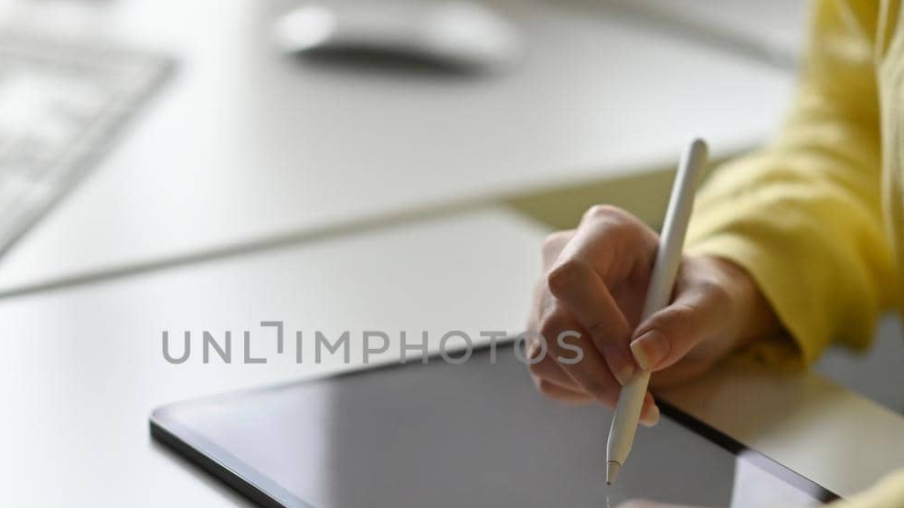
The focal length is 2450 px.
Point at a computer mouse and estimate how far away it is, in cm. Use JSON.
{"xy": [403, 34], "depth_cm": 127.2}
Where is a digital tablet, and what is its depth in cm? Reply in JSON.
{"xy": [456, 460], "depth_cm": 83.4}
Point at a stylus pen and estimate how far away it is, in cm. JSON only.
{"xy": [656, 300], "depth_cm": 88.4}
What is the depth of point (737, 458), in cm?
83.5
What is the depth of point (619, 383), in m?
0.856
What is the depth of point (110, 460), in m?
0.838
